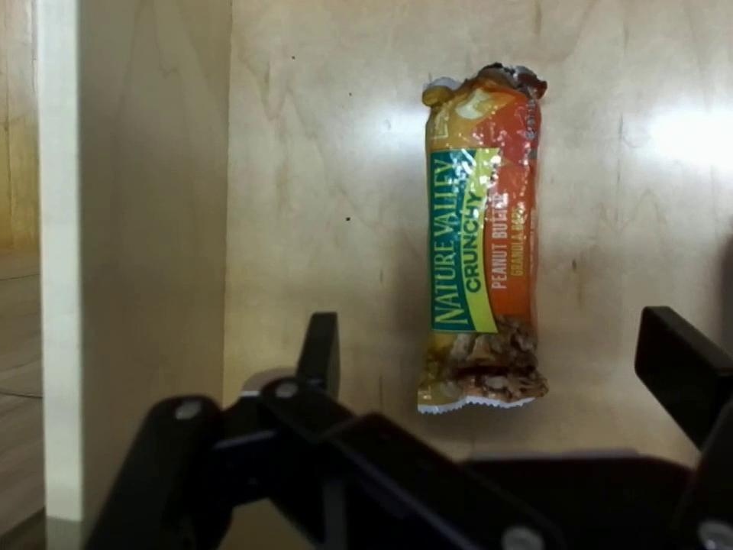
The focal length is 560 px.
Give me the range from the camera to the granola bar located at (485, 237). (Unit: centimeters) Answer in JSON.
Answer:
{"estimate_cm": 19.6}
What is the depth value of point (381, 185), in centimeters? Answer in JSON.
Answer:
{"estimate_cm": 23.1}
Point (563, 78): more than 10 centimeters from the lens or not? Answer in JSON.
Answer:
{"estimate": true}
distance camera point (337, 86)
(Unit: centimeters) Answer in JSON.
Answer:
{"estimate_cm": 23.0}
